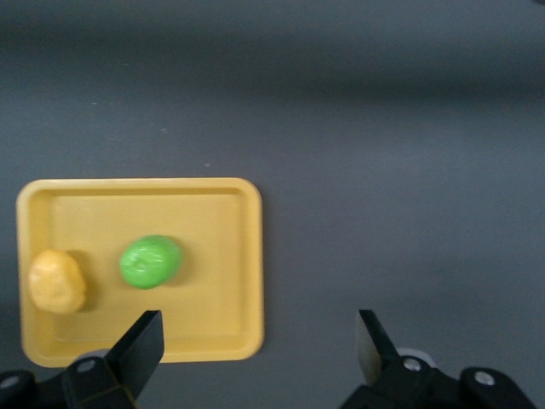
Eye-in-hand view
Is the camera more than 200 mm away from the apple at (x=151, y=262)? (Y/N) Y
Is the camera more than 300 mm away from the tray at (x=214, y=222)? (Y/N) Y
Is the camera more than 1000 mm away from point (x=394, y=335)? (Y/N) N
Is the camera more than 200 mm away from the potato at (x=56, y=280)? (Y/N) Y
